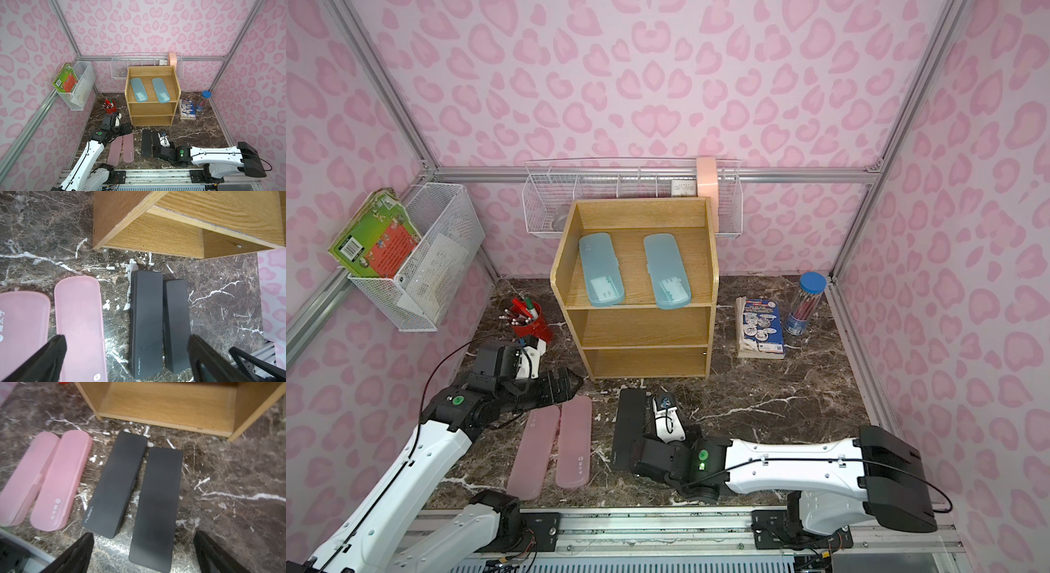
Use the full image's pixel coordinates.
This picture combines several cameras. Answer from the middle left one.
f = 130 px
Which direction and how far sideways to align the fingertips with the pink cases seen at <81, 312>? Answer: Left: 7.5 centimeters
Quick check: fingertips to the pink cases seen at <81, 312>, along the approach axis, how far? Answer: 10.1 centimeters
